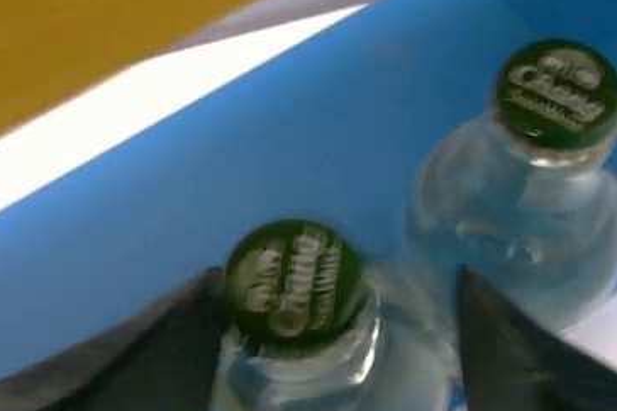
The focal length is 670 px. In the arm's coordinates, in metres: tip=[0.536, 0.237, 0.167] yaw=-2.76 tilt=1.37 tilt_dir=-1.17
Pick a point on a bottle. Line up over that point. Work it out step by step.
Bottle: at (331, 401)
Spot straight below the gripper: (337, 286)
Gap right in the picture ≈ -0.001 m
Gap up in the picture ≈ -0.024 m
Picture right, in the arm's axes = (cos(yaw), sin(yaw)) = (cos(-2.76), sin(-2.76)) = (-0.928, -0.372)
Picture up, in the arm's axes = (-sin(yaw), cos(yaw)) = (0.372, -0.928)
Move = gap right * picture right + gap up * picture up = -0.001 * (-0.928, -0.372) + (-0.024) * (0.372, -0.928) = (-0.008, 0.023) m
New position = tip + move = (0.536, 0.237) + (-0.008, 0.023) = (0.528, 0.260) m
Length of the move = sqrt((-0.008)^2 + 0.023^2) = 0.024 m
Lined up to begin with (within 0.02 m)? 0.024 >= 0.02, so no
